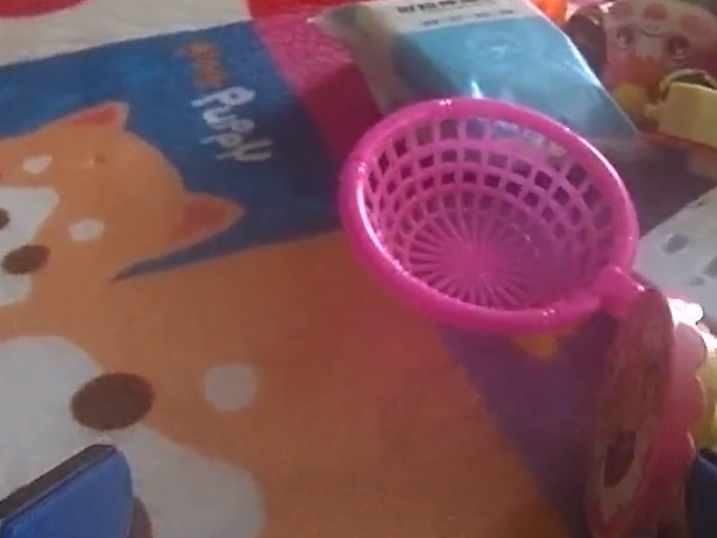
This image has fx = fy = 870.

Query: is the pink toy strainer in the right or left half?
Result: right
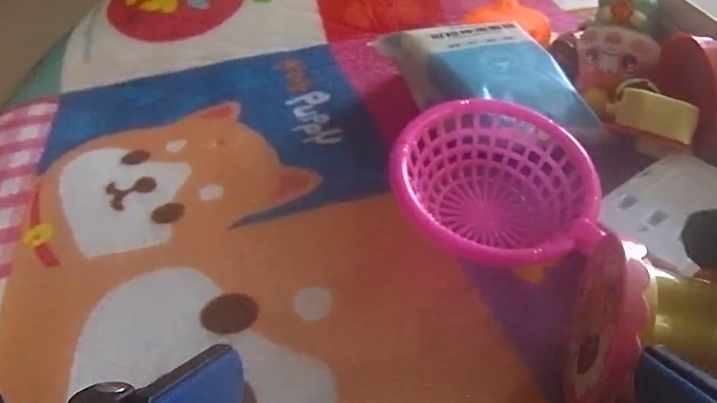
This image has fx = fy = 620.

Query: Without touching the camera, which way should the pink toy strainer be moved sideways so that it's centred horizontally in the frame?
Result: left
